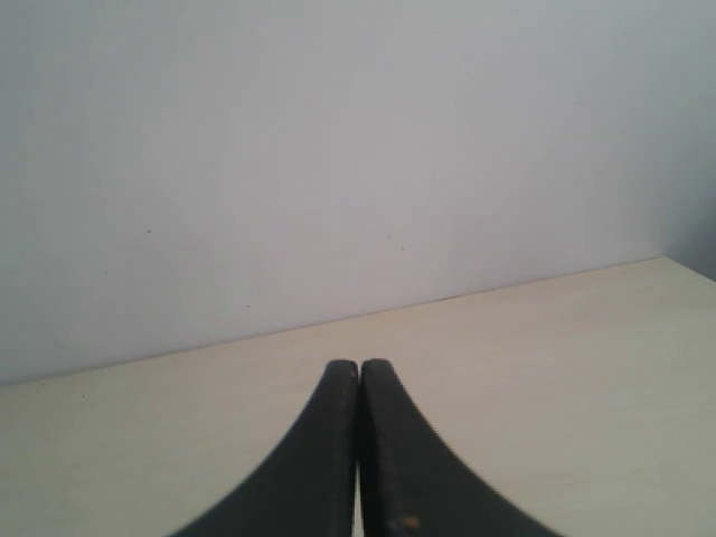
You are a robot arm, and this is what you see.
<question>Identify the one closer to the camera: the surface at x=649, y=201 or the surface at x=185, y=104.</question>
<answer>The surface at x=185, y=104.</answer>
<question>What's the camera's distance to the surface at x=586, y=228?</question>
<answer>About 28.4 inches.</answer>
<question>5 inches: is the surface at x=261, y=470 farther than that from the camera?</question>
<answer>No.</answer>
<question>Please tell me the depth of the surface at x=580, y=271 as seen from the camera.</question>
<answer>About 29.1 inches.</answer>
<question>From the camera, how far is the surface at x=389, y=260?</question>
<answer>About 27.7 inches.</answer>
<question>What depth does the camera see the surface at x=131, y=270 at?</question>
<answer>About 26.3 inches.</answer>
<question>how far between the surface at x=261, y=470 and the surface at x=389, y=260</question>
<answer>About 24.8 inches.</answer>
<question>I'm wondering how far the surface at x=185, y=104 is from the surface at x=131, y=270.</question>
<answer>About 8.3 inches.</answer>
